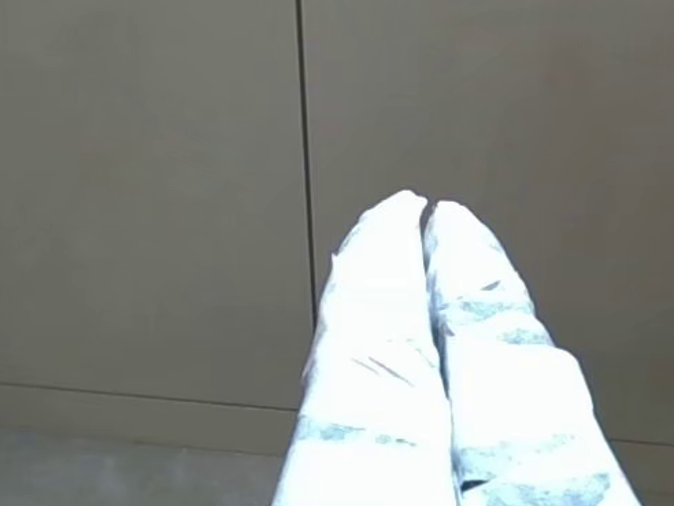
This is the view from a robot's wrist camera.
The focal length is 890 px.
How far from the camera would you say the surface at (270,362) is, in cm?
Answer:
108.2
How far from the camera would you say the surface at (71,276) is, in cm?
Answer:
102.7
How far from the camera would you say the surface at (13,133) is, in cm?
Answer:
89.1
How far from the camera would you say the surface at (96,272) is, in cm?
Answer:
101.4
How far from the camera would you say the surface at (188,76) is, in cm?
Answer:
81.6
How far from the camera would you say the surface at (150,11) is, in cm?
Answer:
77.8
